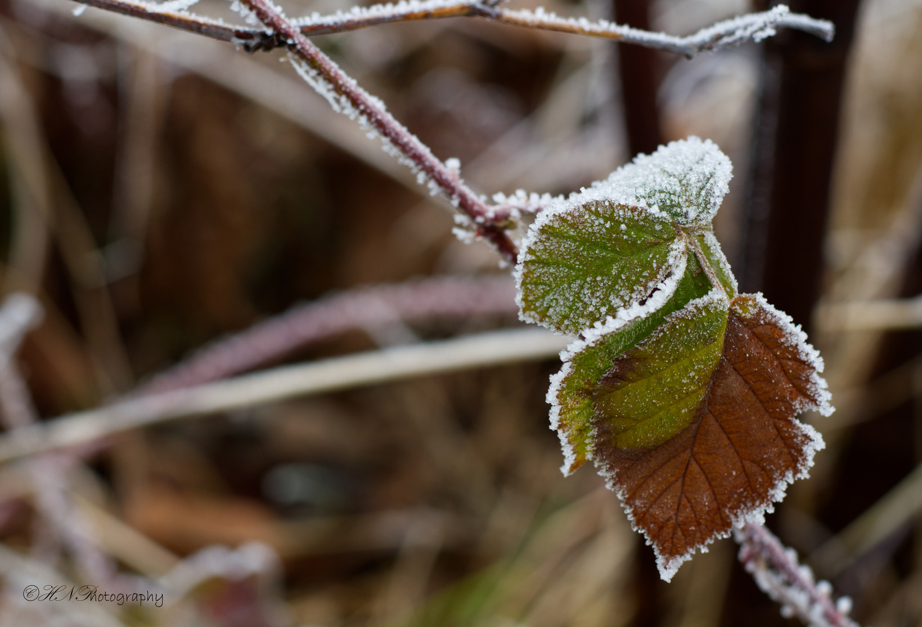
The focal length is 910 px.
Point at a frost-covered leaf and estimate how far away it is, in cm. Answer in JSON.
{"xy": [698, 418], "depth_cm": 15.6}
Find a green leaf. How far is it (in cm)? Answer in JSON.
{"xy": [601, 360], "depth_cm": 15.2}
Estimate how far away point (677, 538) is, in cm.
15.4
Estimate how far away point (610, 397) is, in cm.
15.3
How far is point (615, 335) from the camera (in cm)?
15.1
